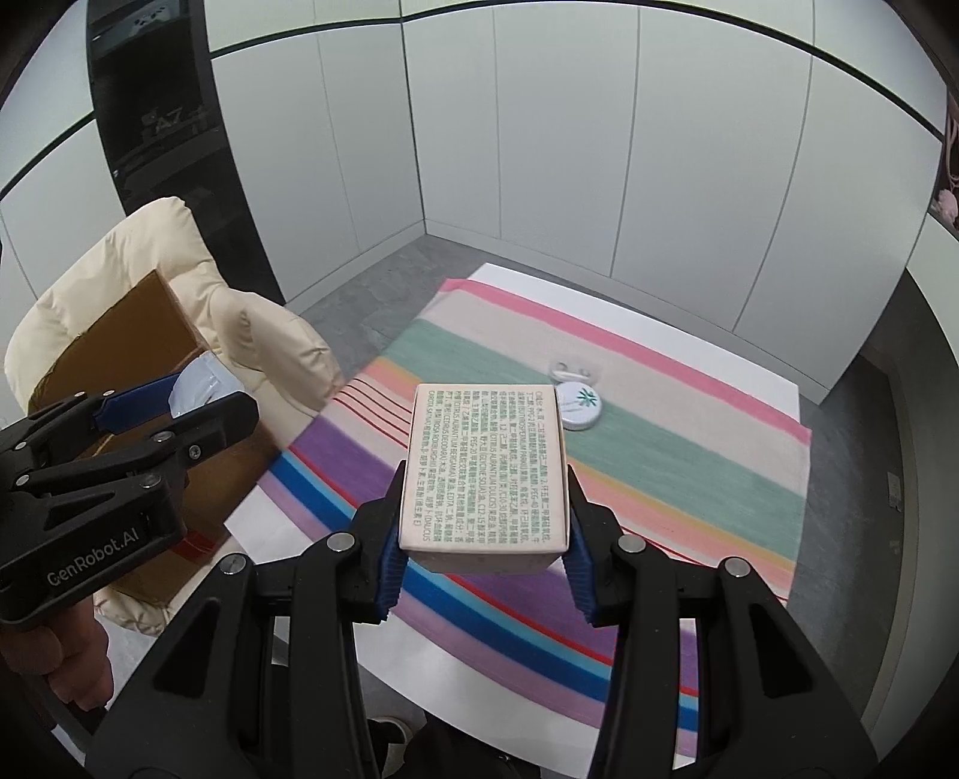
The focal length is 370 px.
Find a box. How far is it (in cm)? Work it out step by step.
Location: (485, 474)
Endpoints: (404, 478), (567, 478)
Size in the image = 567 - 404 = 163 px
True size ≈ 4.2 cm
Distance from the camera = focal length * true size / size in the image = 370 * 4.2 / 163 = 9.5 cm
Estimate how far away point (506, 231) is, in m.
1.348
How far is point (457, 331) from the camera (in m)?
0.482
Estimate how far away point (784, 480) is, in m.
0.304
